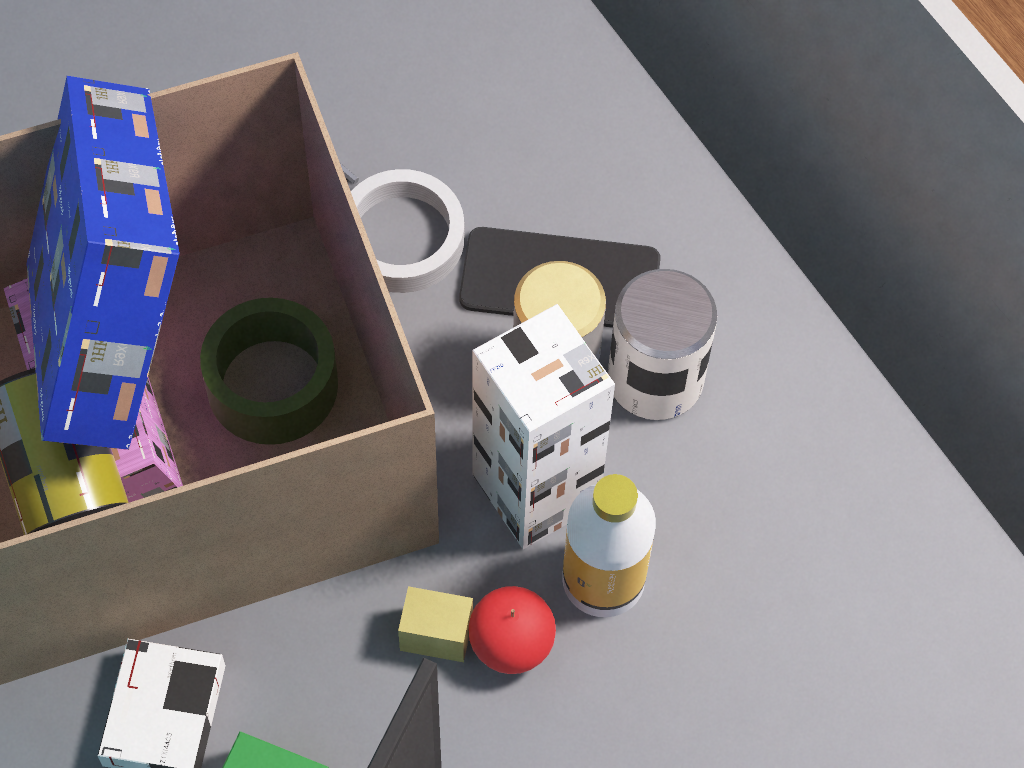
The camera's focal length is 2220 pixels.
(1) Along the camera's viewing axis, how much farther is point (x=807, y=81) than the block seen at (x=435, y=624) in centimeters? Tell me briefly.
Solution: Close to 24 cm.
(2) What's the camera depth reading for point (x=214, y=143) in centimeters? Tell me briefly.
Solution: 162 cm.
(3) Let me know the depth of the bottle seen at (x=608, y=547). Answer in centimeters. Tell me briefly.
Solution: The bottle seen at (x=608, y=547) sits about 151 cm away.
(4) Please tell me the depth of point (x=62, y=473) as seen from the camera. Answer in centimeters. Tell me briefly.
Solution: Its depth is about 150 cm.
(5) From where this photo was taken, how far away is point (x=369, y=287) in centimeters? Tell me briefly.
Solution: That's 154 cm.
